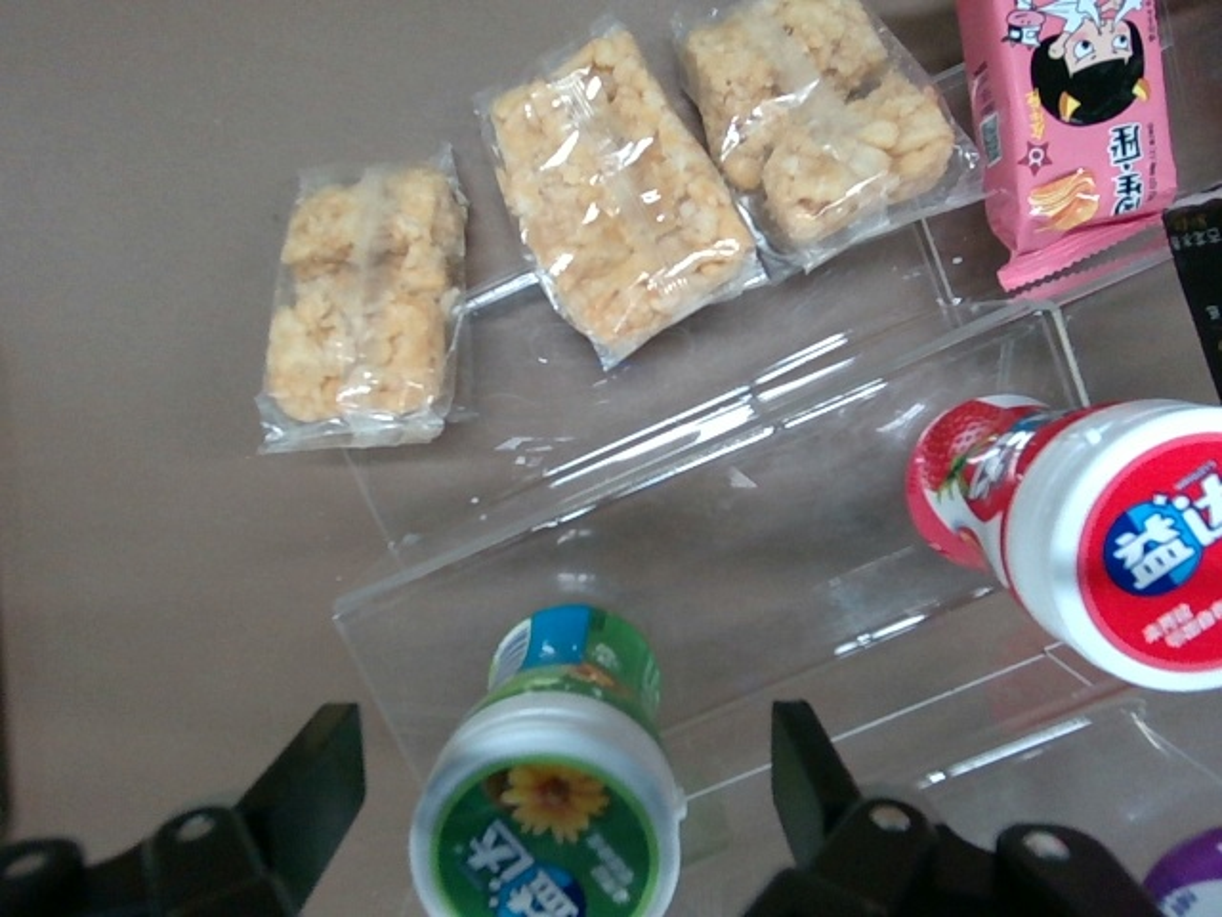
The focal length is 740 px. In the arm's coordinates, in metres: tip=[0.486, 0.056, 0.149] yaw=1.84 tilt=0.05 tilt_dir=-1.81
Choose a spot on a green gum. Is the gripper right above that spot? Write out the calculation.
Green gum: pixel (554, 784)
Spot straight below the gripper: (573, 712)
Offset right in the picture ≈ -0.002 m
Offset up in the picture ≈ -0.009 m
Picture right, in the arm's axes = (cos(yaw), sin(yaw)) = (cos(1.84), sin(1.84)) = (-0.266, 0.964)
Picture up, in the arm's axes = (-sin(yaw), cos(yaw)) = (-0.964, -0.266)
Move = offset right × picture right + offset up × picture up = -0.002 × (-0.266, 0.964) + (-0.009) × (-0.964, -0.266) = (0.009, 0.000) m
Target = tip + move = (0.486, 0.056) + (0.009, 0.000) = (0.495, 0.056) m
Length of the move = √(0.009² + 0.000²) = 0.009 m
Lined up (within 0.02 m)? 0.009 < 0.02, so yes
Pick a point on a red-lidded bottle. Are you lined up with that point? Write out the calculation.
Red-lidded bottle: pixel (1108, 535)
Spot straight below the gripper: (573, 712)
Offset right in the picture ≈ 0.102 m
Offset up in the picture ≈ 0.039 m
Picture right, in the arm's axes = (cos(yaw), sin(yaw)) = (cos(1.84), sin(1.84)) = (-0.266, 0.964)
Picture up, in the arm's axes = (-sin(yaw), cos(yaw)) = (-0.964, -0.266)
Move = offset right × picture right + offset up × picture up = 0.102 × (-0.266, 0.964) + 0.039 × (-0.964, -0.266) = (-0.065, 0.088) m
Target = tip + move = (0.486, 0.056) + (-0.065, 0.088) = (0.421, 0.144) m
Length of the move = √((-0.065)² + 0.088²) = 0.109 m
Lined up (within 0.02 m)? 0.109 ≥ 0.02, so no
